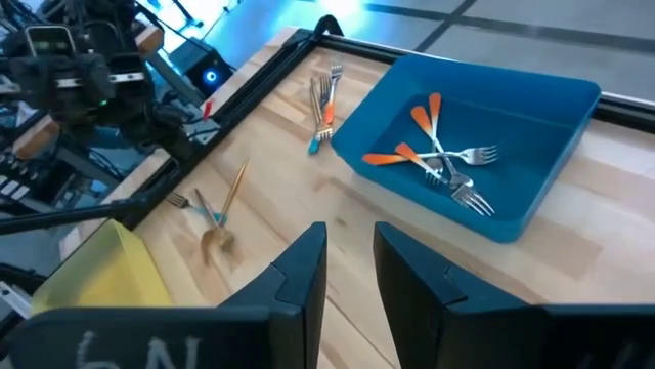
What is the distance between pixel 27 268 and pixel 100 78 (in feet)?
1.70

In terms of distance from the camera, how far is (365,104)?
0.47m

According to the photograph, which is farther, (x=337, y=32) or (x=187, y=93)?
(x=187, y=93)

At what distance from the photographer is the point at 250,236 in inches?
20.31

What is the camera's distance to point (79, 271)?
0.62m

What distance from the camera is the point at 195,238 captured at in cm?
56.8

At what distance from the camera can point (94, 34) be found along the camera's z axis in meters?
0.54

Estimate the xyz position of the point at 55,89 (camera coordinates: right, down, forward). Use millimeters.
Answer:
(-312, -108, 380)

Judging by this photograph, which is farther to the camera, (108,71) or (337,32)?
(337,32)

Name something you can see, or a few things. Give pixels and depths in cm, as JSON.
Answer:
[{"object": "blue bin", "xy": [481, 133], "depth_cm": 43.5}]

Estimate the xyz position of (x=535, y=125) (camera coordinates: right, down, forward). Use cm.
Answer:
(25.7, -7.1, 40.6)

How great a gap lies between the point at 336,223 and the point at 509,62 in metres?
1.61

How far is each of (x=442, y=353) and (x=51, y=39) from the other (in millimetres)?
551

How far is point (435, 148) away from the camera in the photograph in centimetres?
44.9

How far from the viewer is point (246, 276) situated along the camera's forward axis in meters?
0.48

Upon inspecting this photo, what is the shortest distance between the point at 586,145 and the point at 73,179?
2.40 metres

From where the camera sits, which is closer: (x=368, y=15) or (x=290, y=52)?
(x=290, y=52)

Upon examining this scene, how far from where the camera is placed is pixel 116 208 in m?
0.64
